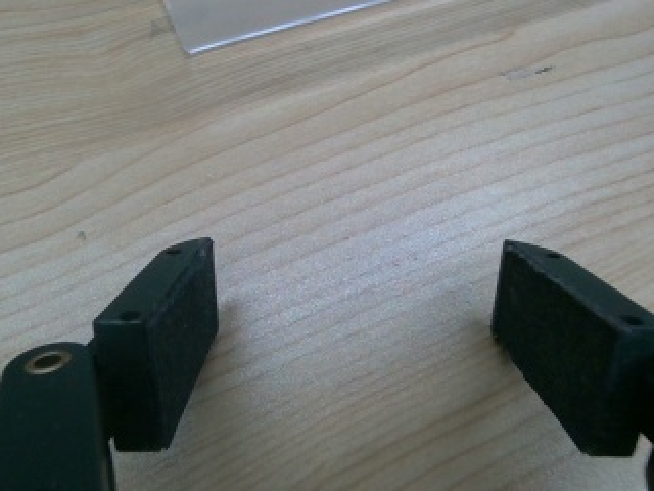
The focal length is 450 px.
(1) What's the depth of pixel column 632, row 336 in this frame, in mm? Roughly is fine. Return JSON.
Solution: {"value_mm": 75}
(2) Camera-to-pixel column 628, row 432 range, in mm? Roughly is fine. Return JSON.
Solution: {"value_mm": 80}
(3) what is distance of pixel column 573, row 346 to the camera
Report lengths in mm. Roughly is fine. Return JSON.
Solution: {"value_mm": 86}
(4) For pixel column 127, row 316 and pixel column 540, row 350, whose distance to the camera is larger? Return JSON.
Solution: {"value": "pixel column 540, row 350"}
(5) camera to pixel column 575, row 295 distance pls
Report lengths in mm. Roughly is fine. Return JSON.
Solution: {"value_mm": 85}
